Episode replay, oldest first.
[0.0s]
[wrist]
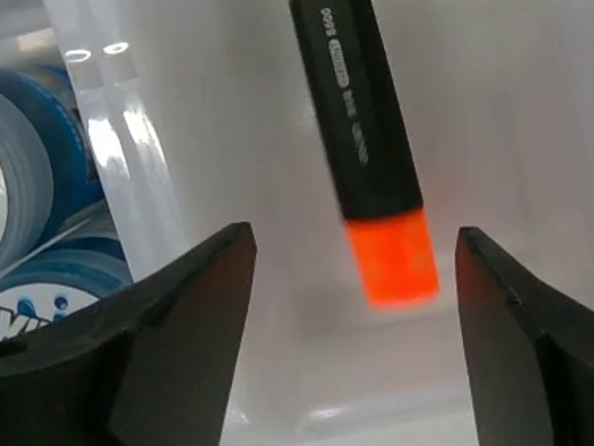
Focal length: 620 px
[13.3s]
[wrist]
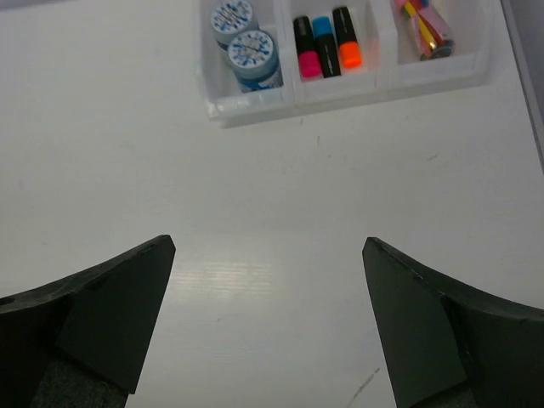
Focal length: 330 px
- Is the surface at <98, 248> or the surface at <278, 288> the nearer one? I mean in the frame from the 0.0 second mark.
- The surface at <98, 248>
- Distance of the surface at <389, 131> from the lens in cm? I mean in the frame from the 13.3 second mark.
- 44 centimeters
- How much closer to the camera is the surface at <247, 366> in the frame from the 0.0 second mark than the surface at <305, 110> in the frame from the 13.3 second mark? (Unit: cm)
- 28 centimeters
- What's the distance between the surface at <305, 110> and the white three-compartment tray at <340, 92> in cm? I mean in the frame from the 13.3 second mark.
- 5 centimeters
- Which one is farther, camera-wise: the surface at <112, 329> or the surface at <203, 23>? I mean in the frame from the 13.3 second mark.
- The surface at <203, 23>
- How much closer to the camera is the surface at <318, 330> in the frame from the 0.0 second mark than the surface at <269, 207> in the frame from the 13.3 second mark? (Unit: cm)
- 18 centimeters
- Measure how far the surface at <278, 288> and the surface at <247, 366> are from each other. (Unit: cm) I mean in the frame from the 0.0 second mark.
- 7 centimeters
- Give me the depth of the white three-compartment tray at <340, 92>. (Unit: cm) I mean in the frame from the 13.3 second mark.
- 44 centimeters
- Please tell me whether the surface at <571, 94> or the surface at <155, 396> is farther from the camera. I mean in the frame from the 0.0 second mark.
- The surface at <571, 94>
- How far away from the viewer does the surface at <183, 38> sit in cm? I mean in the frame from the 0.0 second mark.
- 18 centimeters
